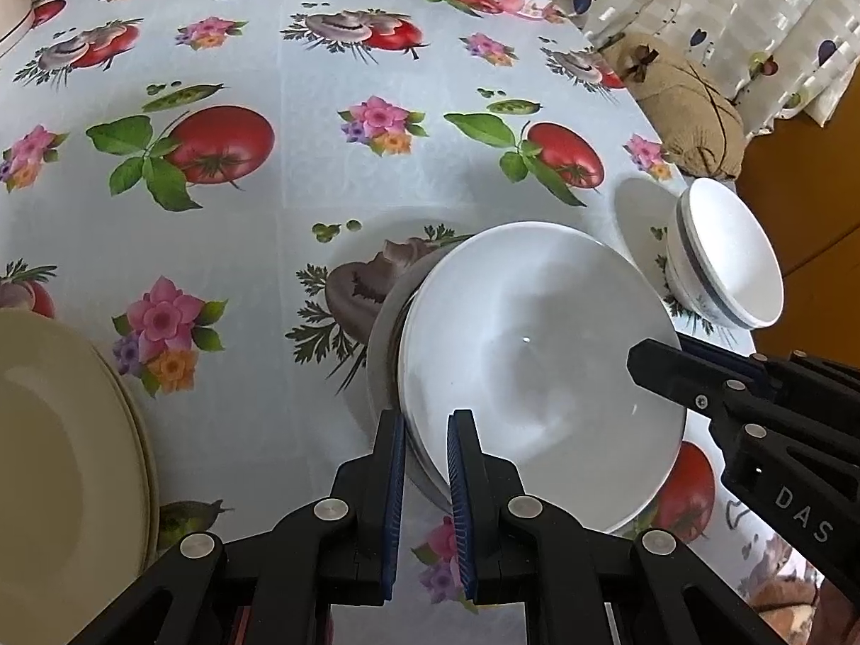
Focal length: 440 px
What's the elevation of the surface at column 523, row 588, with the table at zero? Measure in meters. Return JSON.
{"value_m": 0.121}
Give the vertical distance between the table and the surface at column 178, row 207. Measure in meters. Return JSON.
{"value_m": 0.000}
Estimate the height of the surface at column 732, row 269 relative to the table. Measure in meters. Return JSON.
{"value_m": 0.028}
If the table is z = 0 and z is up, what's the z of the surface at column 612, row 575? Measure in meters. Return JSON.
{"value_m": 0.129}
